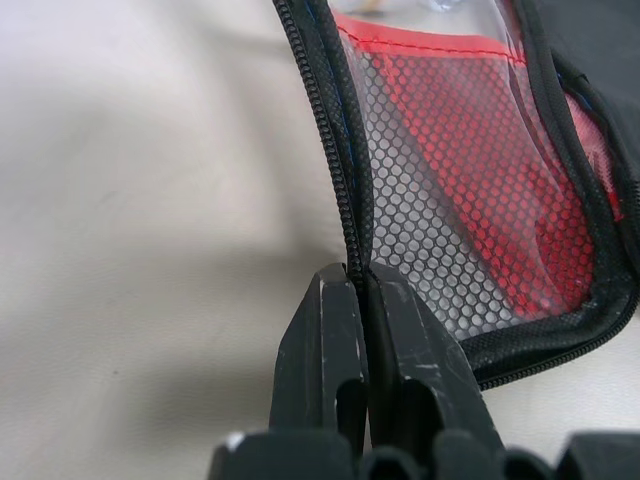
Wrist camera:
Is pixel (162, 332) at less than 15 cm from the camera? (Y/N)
Y
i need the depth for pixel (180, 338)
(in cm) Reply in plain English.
Around 10.3 cm.
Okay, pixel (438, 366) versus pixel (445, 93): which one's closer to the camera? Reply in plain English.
Pixel (438, 366), by the look of it.
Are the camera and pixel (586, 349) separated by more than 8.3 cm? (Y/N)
Y
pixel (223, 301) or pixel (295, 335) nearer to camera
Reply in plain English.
Pixel (295, 335) is nearer.
